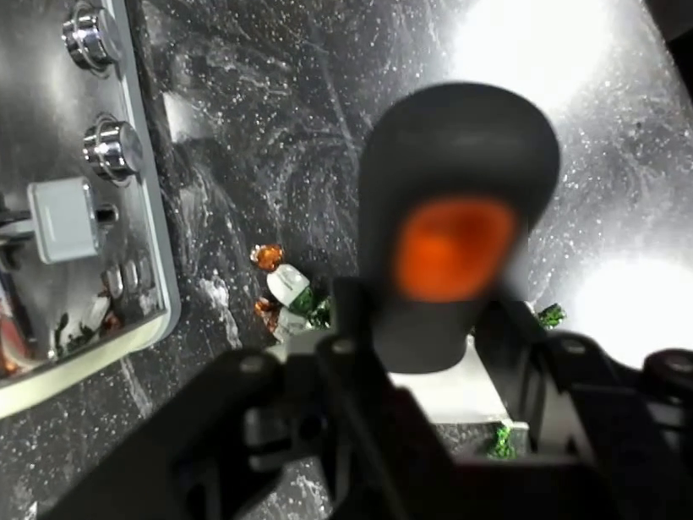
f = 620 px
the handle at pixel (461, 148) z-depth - 0.11 meters
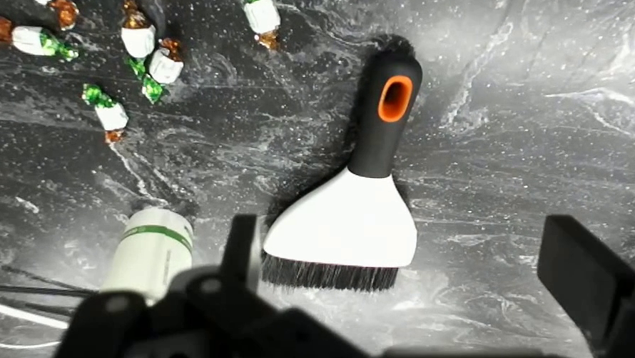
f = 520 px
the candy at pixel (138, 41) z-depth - 0.35 meters
